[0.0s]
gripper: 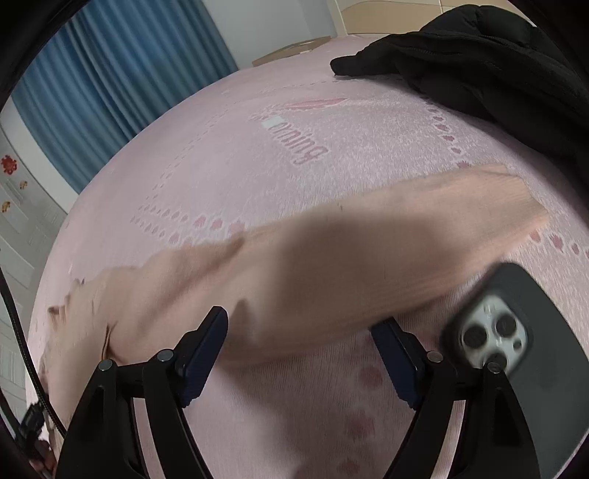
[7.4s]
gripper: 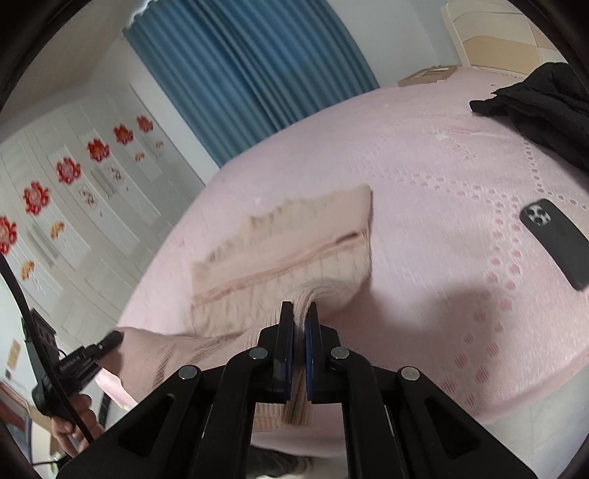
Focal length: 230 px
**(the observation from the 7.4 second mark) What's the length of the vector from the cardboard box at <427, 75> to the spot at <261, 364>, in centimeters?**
roughly 169.3 centimeters

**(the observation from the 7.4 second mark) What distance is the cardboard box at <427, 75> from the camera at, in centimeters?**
roughly 95.6 centimeters

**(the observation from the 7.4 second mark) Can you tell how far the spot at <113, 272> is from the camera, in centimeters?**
roughly 129.3 centimeters

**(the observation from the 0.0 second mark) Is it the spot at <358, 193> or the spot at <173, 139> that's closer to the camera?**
the spot at <358, 193>

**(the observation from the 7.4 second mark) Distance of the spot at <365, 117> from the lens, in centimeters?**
roughly 81.5 centimeters

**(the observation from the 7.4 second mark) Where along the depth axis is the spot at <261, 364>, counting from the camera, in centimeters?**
roughly 7.3 centimeters

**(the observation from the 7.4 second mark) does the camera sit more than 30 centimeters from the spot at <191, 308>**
yes

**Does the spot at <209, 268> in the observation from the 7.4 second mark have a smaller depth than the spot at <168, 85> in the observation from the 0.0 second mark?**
yes

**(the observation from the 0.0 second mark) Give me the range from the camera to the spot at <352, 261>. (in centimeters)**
roughly 12.8 centimeters

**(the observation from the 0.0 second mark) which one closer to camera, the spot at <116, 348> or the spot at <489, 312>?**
the spot at <489, 312>

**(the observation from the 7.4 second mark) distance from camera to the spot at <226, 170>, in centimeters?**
roughly 143.6 centimeters

